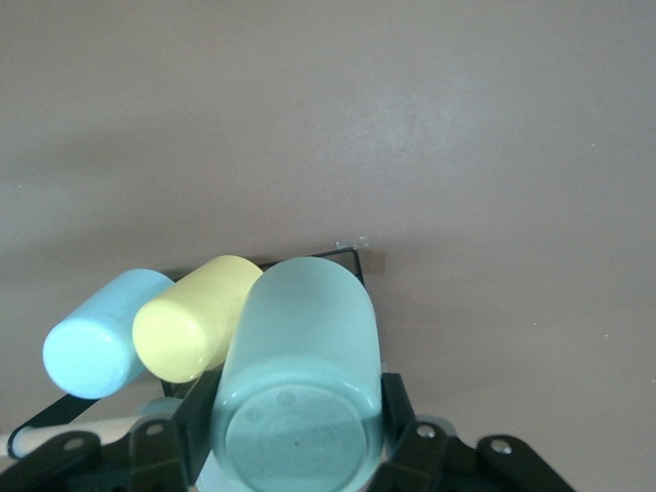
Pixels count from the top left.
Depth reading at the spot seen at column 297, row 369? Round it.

Depth: 0.12 m.

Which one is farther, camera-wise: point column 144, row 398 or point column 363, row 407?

Point column 144, row 398 is deeper.

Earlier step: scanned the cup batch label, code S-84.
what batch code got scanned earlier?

S-84

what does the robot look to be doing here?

Handling plastic cups, maybe racking them

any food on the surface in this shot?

No, none visible

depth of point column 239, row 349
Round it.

Roughly 0.14 m.

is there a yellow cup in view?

Yes, a pale yellow one

